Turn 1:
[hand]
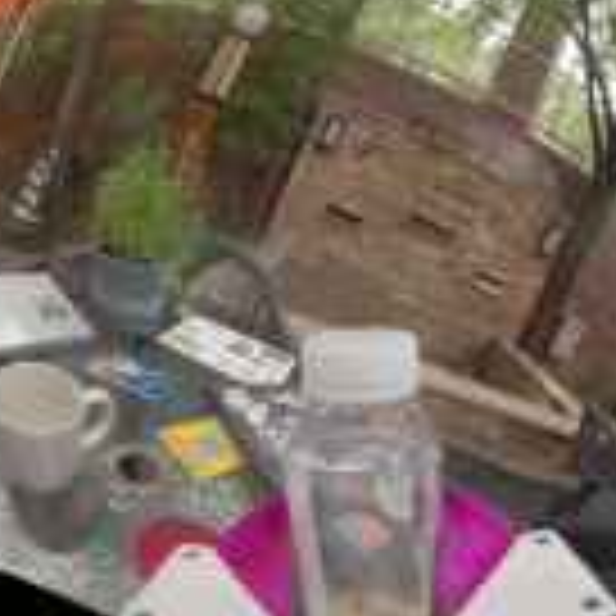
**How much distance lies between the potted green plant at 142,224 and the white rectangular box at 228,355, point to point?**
0.26 m

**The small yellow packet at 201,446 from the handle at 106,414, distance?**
0.13 m

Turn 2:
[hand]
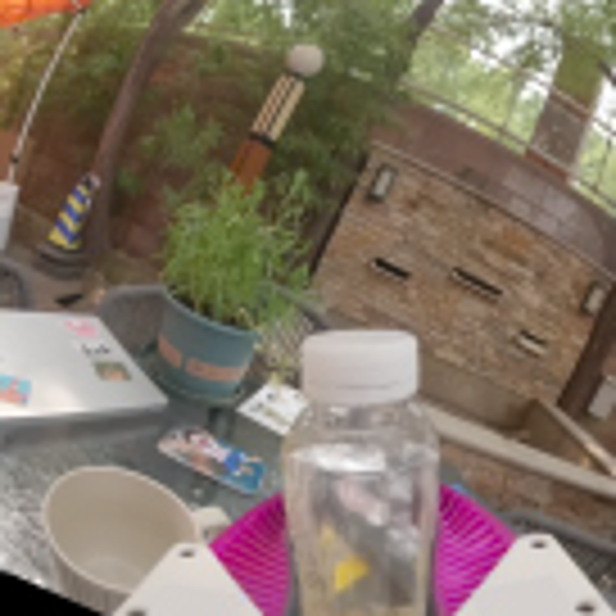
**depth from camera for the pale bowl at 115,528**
0.20 m

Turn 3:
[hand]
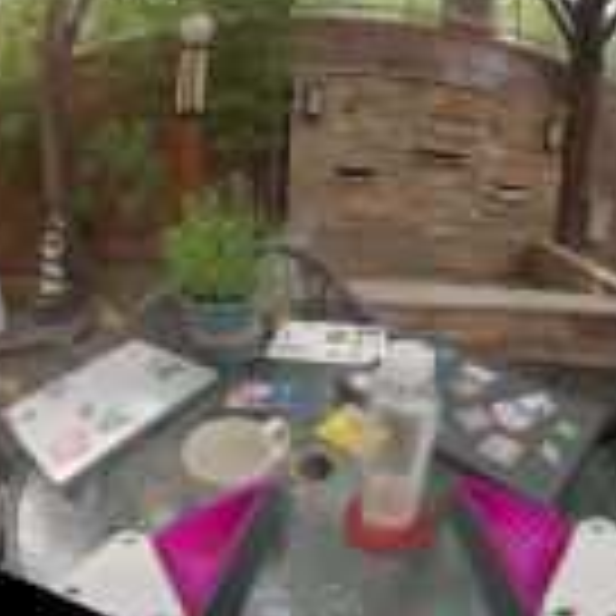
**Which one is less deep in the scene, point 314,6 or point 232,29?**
point 232,29

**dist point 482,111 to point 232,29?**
2.00 m

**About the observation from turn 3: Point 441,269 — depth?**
3.19 m

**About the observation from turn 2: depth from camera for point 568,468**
1.56 m

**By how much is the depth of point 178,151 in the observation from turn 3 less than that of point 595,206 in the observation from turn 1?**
0.44 m

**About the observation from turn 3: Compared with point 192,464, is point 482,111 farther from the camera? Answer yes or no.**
yes

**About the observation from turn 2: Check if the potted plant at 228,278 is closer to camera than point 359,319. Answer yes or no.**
yes

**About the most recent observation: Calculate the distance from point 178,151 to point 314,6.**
1.63 m

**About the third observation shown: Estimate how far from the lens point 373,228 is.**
3.08 m

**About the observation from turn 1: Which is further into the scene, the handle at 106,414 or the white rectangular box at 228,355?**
the white rectangular box

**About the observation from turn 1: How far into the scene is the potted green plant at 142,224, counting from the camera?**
0.54 m

